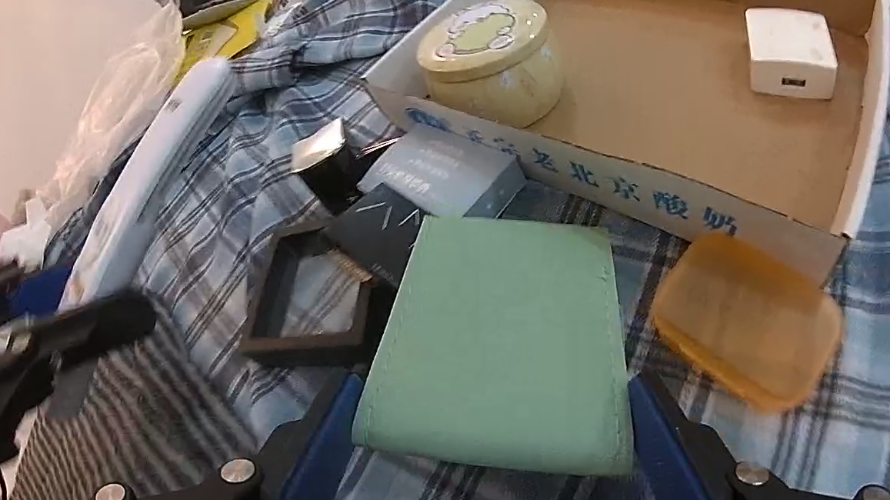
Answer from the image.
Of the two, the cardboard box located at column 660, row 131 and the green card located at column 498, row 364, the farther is the cardboard box.
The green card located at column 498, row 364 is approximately 6.7 centimeters in width.
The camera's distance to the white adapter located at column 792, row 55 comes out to 17.5 centimeters.
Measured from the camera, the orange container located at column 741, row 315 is 13.2 centimeters away.
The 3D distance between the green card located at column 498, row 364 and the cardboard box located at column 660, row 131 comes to 13.9 centimeters.
